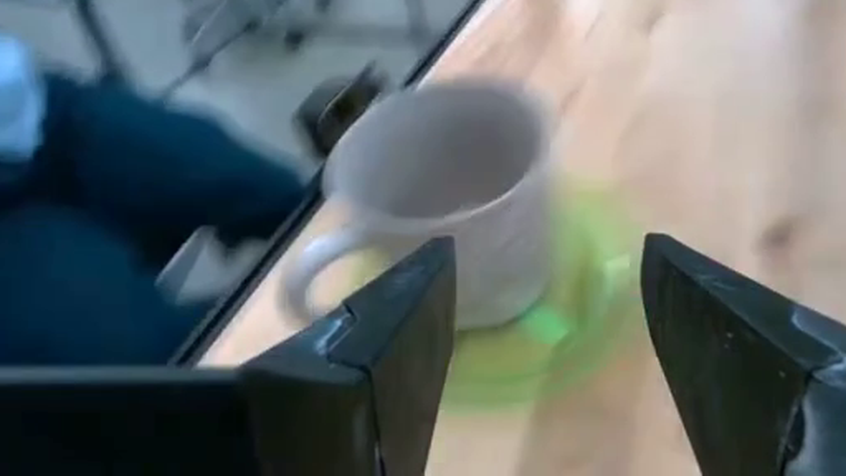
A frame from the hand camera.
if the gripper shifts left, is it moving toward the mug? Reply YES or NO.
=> YES.
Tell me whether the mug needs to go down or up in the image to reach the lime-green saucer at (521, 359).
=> down
